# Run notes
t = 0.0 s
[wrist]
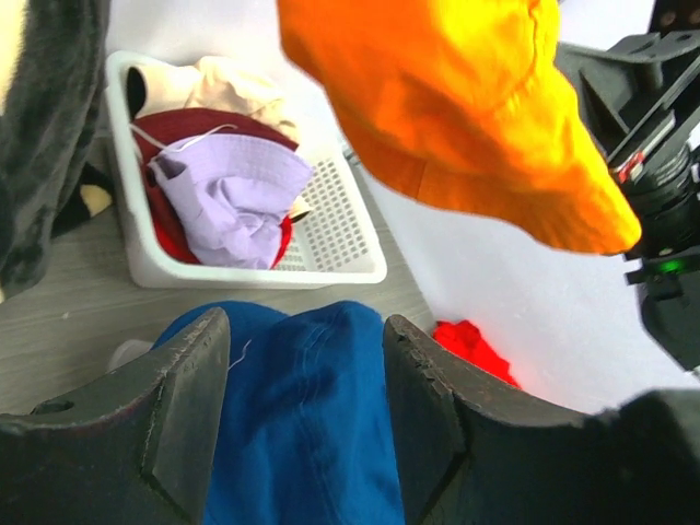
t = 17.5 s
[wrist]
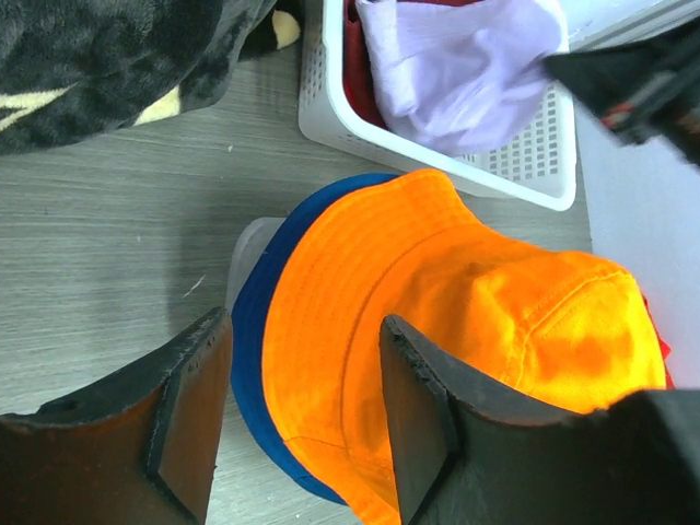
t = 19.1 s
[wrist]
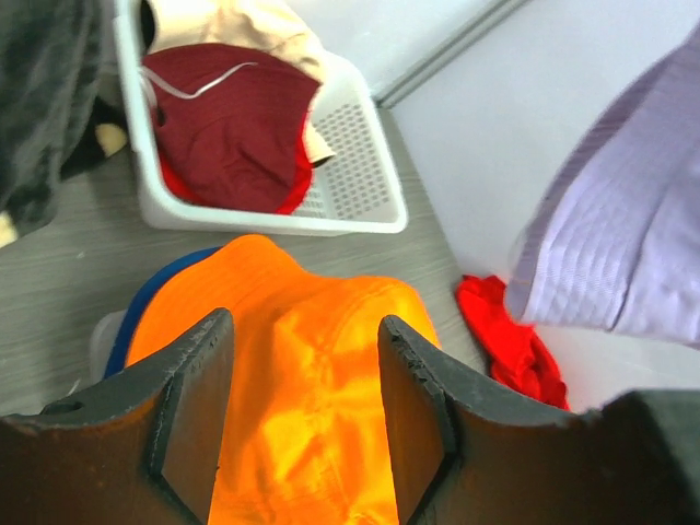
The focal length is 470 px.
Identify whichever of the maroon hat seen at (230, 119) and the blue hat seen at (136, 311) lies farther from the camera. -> the maroon hat
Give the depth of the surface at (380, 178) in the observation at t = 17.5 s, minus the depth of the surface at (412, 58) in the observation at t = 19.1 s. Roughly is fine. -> -54 centimetres
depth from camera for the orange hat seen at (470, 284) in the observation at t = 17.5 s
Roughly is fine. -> 22 centimetres
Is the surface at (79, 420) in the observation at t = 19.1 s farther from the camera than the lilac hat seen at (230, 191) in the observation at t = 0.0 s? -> no
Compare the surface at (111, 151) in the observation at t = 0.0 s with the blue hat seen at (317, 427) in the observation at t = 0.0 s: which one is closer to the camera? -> the blue hat seen at (317, 427) in the observation at t = 0.0 s
